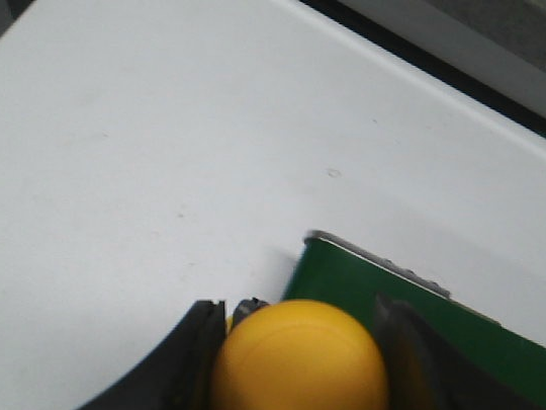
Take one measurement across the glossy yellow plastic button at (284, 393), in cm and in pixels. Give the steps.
True size ≈ 3.6 cm
Edge pixels: (211, 393), (386, 393)
Apparent size = 386 − 211 = 175 px
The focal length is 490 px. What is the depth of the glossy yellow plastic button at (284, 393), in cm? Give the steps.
Distance = focal length × true size ÷ apparent size = 490 × 3.6 ÷ 175 = 10.1 cm
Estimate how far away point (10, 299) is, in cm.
27.4
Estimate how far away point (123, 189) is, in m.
0.306
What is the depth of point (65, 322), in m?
0.277
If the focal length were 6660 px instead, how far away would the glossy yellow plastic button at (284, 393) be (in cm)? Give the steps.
Distance = focal length × true size ÷ apparent size = 6660 × 3.6 ÷ 175 = 137.0 cm
